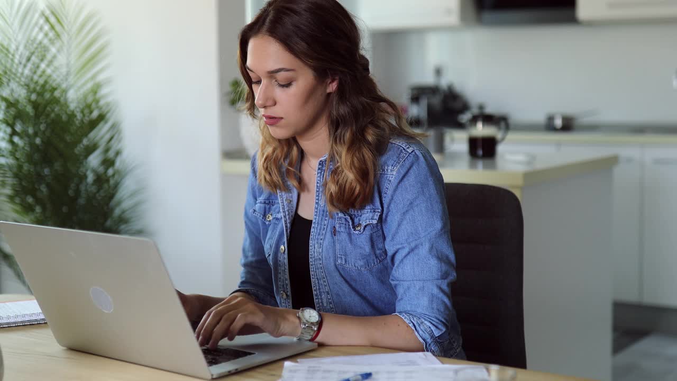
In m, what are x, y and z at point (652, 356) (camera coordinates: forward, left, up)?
(3.69, -1.43, -0.75)

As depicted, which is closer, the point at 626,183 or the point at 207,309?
the point at 207,309

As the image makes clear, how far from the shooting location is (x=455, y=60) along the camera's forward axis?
17.2 feet

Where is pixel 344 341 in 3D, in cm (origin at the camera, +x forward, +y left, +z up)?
(127, -1, -24)

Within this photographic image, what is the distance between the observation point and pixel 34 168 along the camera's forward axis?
3.25 metres

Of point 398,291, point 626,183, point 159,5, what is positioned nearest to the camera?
point 398,291

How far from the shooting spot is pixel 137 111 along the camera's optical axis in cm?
355

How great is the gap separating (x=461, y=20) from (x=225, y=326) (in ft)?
12.8

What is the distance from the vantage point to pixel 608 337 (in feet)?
9.89

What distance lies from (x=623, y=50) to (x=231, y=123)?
251cm

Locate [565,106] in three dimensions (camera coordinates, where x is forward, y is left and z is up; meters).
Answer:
(4.89, -1.37, 0.51)

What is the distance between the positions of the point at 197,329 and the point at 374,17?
408 cm

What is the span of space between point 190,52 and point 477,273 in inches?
82.4

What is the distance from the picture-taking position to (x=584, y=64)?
481 centimetres

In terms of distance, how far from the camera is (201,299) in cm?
145

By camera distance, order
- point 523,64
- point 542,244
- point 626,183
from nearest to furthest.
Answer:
1. point 542,244
2. point 626,183
3. point 523,64

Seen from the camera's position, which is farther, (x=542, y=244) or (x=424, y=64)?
(x=424, y=64)

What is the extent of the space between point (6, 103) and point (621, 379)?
8.89ft

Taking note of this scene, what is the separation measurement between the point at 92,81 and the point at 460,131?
2116 mm

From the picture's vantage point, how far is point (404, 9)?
498 cm

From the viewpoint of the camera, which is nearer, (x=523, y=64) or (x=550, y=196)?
(x=550, y=196)

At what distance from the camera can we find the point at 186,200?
3484 millimetres

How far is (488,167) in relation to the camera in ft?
8.63
